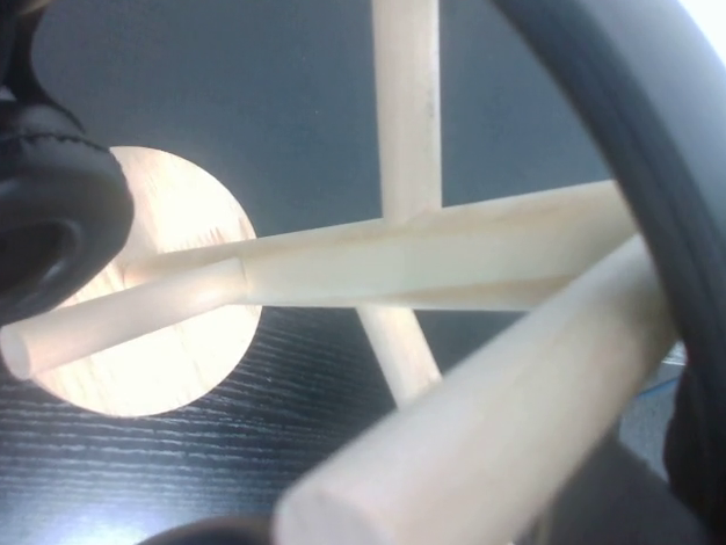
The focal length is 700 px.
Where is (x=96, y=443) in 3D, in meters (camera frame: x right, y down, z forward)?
(-0.119, 0.077, 0.313)

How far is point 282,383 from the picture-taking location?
1.225 ft

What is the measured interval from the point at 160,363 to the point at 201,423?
41mm

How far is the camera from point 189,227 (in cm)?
33.1

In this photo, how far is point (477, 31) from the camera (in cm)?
49.3

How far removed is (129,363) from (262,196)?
0.377ft

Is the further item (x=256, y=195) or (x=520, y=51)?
(x=520, y=51)

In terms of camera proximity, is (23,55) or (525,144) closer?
(23,55)

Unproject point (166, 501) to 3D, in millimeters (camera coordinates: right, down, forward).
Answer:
(-92, 108, 330)

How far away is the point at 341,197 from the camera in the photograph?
40.9cm

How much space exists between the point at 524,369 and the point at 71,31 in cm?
31.4

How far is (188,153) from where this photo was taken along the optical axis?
1.153 feet

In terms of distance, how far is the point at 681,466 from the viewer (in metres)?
0.104

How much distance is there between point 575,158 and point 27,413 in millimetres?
424

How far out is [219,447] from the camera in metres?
0.349

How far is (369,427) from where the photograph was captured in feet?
1.330

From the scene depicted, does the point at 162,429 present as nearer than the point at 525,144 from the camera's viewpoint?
Yes

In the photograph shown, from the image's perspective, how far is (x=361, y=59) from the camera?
0.427 metres

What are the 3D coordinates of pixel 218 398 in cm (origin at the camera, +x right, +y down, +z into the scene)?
(-7.2, 6.3, 35.0)

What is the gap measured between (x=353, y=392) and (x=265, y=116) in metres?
0.162

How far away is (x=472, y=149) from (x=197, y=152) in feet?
0.665
